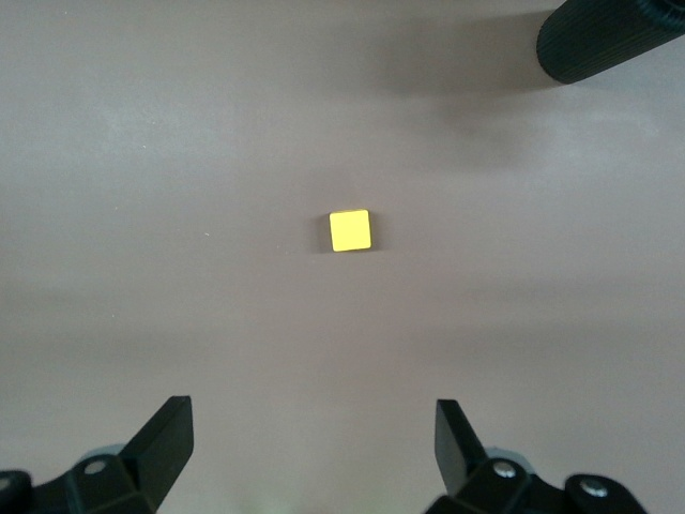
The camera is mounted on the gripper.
Prompt: How much farther into the scene does pixel (x=483, y=218) lie than the black cylinder at pixel (x=609, y=36)?
Response: ~177 millimeters.

Prompt: How much farther into the scene does pixel (x=554, y=335) lie than pixel (x=143, y=449)?
Response: ~500 millimeters.

Prompt: Measure how far pixel (x=426, y=231) and the black cylinder at pixel (x=609, y=36) are from each other.
Response: ~295 millimeters.

